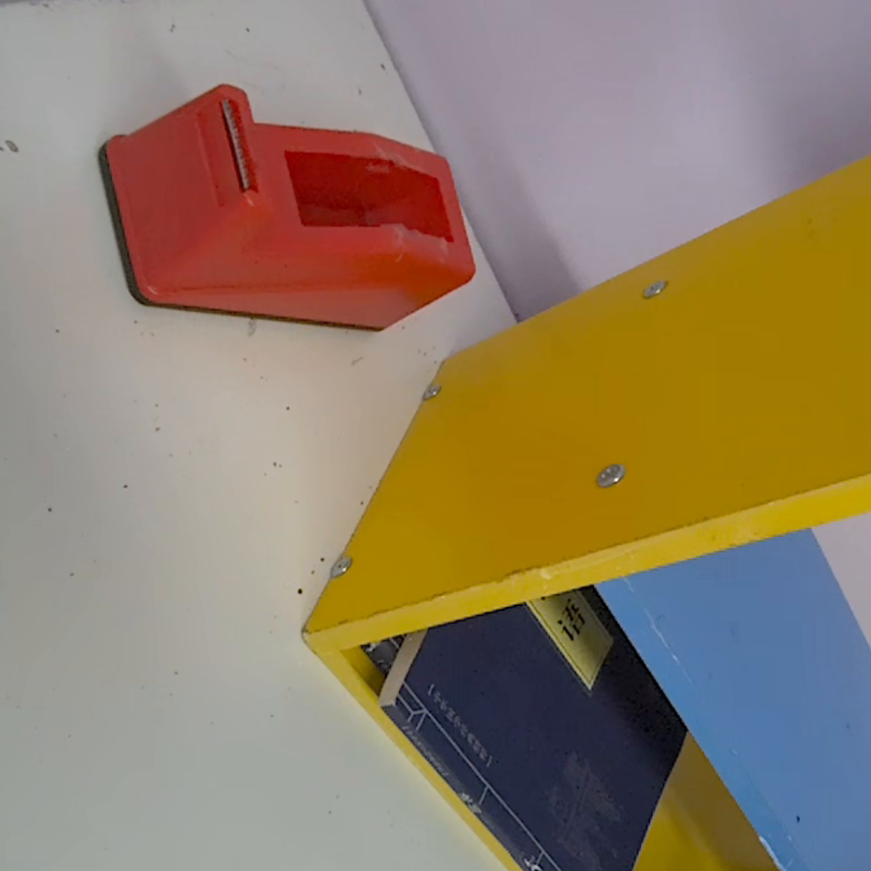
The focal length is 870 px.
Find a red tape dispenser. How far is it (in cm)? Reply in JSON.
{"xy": [264, 219], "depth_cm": 32.2}
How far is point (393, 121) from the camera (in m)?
0.538
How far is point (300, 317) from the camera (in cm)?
40.3
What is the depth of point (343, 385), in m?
0.434
